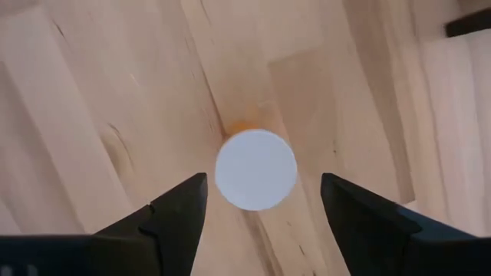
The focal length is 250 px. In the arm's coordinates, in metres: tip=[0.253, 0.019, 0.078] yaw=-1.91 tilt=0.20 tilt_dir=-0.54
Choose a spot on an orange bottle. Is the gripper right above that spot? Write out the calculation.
Orange bottle: pixel (255, 169)
Going straight down, the gripper lands at: (261, 165)
Offset right in the image ≈ -0.002 m
Offset up in the image ≈ -0.002 m
Image right, in the arm's axes = (cos(yaw), sin(yaw)) = (cos(-1.91), sin(-1.91)) = (-0.333, -0.943)
Image up, in the arm's axes = (-sin(yaw), cos(yaw)) = (0.943, -0.333)
Move = offset right × image right + offset up × image up = -0.002 × (-0.333, -0.943) + (-0.002) × (0.943, -0.333) = (-0.001, 0.003) m
New position = tip + move = (0.253, 0.019) + (-0.001, 0.003) = (0.252, 0.022) m
Distance to move = √((-0.001)² + 0.003²) = 0.003 m
Lined up (within 0.02 m)? 0.003 < 0.02, so yes
